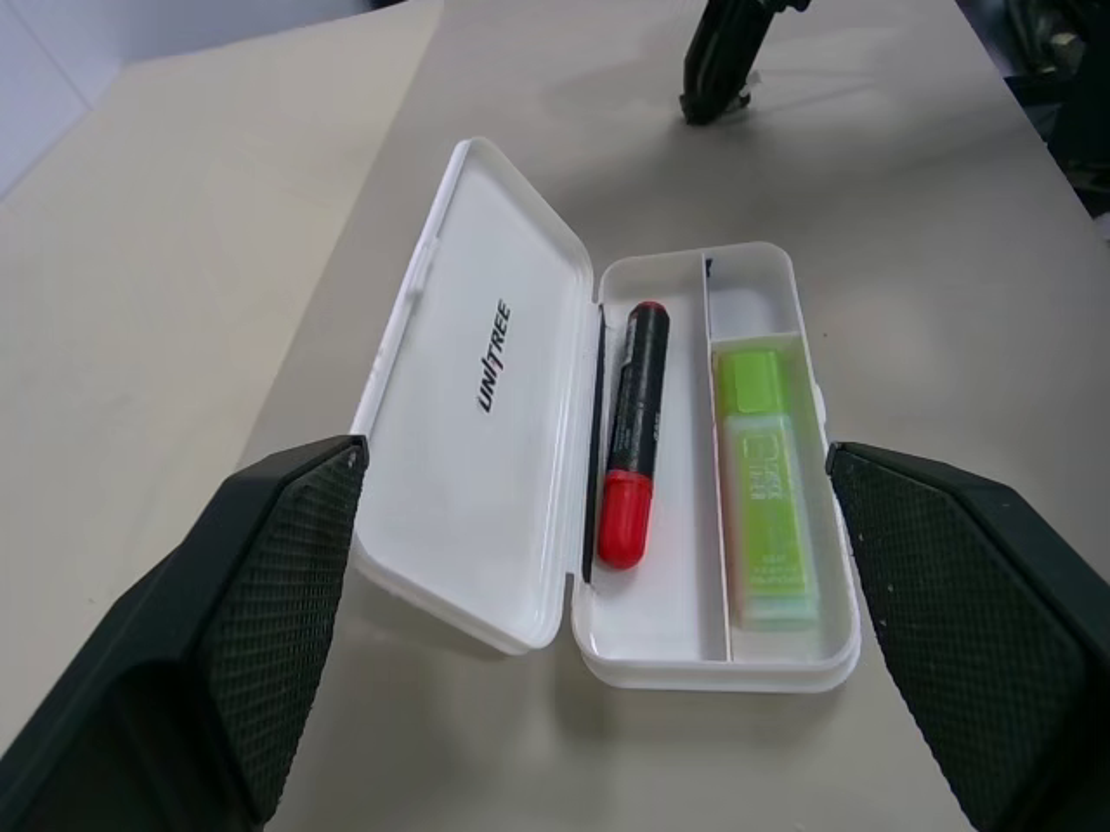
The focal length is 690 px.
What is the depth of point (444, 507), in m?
0.190
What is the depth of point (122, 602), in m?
0.061
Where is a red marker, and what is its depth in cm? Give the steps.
Pixel: (637, 432)
Edge pixels: (612, 433), (655, 437)
Apparent size = √((655 − 612)² + (437 − 433)²) = 43 px
Physical size ≈ 1.6 cm
Depth = focal length × physical size / apparent size = 690 × 1.6 / 43 = 25.7 cm
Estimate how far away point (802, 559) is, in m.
0.224
